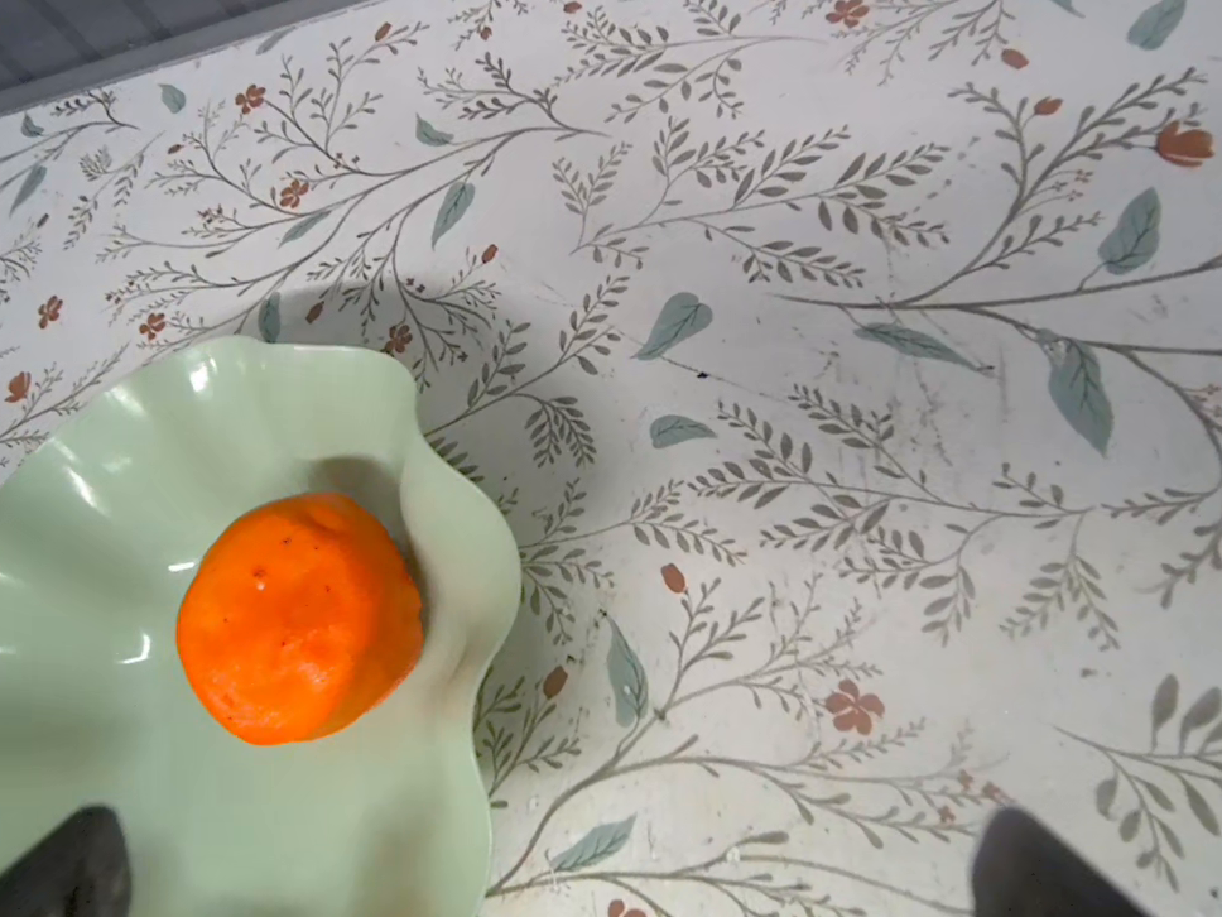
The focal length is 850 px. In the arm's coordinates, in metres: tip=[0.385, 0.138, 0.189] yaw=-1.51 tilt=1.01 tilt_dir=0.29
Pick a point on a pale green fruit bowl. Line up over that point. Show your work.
Pale green fruit bowl: pixel (307, 857)
Spot straight below the gripper: (753, 862)
Error right in the picture ~ -0.144 m
Error up in the picture ~ 0.003 m
Picture right, in the arm's axes = (cos(yaw), sin(yaw)) = (cos(-1.51), sin(-1.51)) = (0.061, -0.998)
Picture up, in the arm's axes = (-sin(yaw), cos(yaw)) = (0.998, 0.061)
Move = error right * picture right + error up * picture up = -0.144 * (0.061, -0.998) + 0.003 * (0.998, 0.061) = (-0.006, 0.144) m
New position = tip + move = (0.385, 0.138) + (-0.006, 0.144) = (0.379, 0.282) m
Length of the move = sqrt((-0.006)**2 + 0.144**2) = 0.144 m
Already lined up (within 0.02 m)? 0.144 >= 0.02, so no
